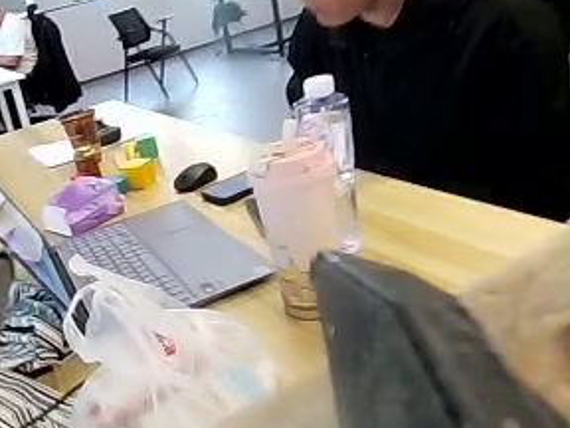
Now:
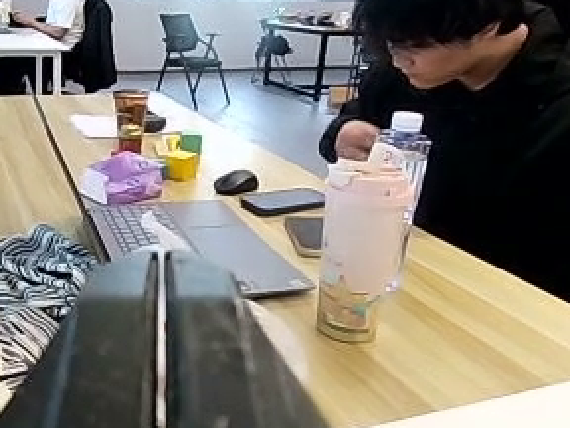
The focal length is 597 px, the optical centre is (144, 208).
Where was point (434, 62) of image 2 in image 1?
[345, 14]
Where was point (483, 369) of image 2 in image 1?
hidden
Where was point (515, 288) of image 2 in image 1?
[476, 214]
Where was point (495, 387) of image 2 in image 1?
hidden
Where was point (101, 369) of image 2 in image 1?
on the gripper
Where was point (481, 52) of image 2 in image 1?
out of view
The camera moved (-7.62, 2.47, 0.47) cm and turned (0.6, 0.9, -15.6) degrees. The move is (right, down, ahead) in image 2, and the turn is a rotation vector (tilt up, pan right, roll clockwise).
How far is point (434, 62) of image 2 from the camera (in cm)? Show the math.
Match in image 1: (345, 14)
Lens distortion: small
Corrected for the turn = (345, 14) rotated by (-0.6, -0.9, 15.6) degrees = (378, 81)
Parallax in x = 378 - 434 = -56 px
Pixels from centre = 378 - 144 = 234 px
Depth = (focal length * move right - pixels from centre * move ahead) / parallax = (597 * (-7.62) - 234 * 0.47) / (-56) = (-4549.14 - 109.98) / (-56) = -4659.12 / (-56) = 83.2 cm
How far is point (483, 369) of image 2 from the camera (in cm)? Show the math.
Match in image 1: hidden, so can't triangulate
Depth ~ 57.0 cm
